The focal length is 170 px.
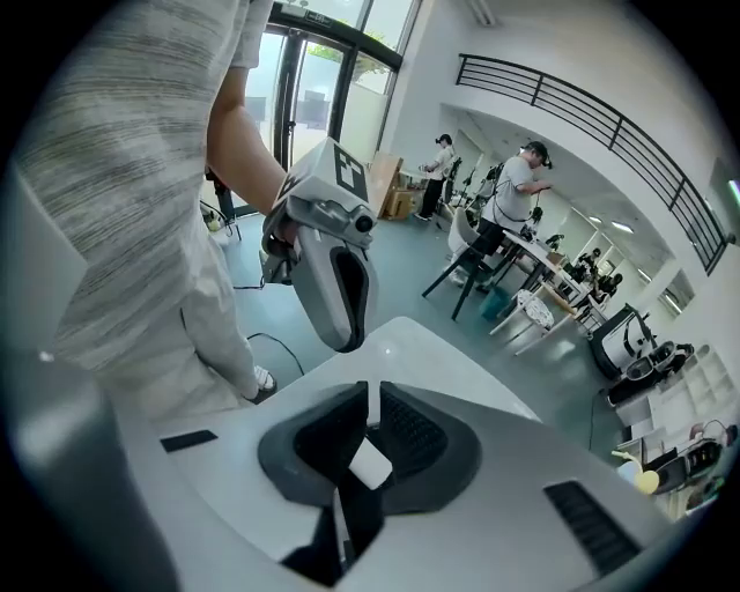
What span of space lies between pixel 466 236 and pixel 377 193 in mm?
1620

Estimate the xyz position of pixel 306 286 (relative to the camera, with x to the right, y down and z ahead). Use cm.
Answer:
(-5.0, -0.8, 12.9)

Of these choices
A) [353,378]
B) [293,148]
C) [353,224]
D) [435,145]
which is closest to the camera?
[353,224]

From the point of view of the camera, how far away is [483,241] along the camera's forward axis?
1403 millimetres

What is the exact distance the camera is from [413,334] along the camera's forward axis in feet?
1.198

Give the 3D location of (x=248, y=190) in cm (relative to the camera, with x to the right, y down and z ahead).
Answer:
(-16.0, -13.7, 17.6)

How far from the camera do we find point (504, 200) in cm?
121.8

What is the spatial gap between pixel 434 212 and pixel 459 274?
6.079 ft

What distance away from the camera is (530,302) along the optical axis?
46.91 inches

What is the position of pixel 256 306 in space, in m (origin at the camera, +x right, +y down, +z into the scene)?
(-0.796, 0.071, 1.064)

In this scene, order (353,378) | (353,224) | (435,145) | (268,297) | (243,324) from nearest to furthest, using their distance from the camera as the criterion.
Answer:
(353,224) < (353,378) < (243,324) < (268,297) < (435,145)

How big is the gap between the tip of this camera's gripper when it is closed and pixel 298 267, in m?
0.096

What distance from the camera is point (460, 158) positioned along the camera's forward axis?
2.543 meters

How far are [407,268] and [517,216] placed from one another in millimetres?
1191

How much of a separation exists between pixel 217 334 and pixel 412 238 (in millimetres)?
2412

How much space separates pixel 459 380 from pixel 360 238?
330mm

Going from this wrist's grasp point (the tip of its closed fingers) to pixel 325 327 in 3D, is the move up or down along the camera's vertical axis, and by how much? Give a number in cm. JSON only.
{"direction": "up", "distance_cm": 3.1}

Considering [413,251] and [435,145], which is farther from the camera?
[435,145]

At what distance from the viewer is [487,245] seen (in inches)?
55.57

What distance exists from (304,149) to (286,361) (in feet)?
8.303

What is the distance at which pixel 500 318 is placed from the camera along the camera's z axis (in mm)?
1671

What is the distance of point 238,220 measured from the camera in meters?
1.697

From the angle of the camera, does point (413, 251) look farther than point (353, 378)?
Yes

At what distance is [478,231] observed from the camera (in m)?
1.501

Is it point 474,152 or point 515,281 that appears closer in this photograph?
point 515,281

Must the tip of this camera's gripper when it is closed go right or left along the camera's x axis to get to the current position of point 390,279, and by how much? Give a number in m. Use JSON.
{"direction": "right", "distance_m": 0.172}

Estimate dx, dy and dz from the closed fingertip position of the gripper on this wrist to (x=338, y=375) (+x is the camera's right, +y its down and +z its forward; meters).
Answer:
(-0.051, 0.080, 0.171)
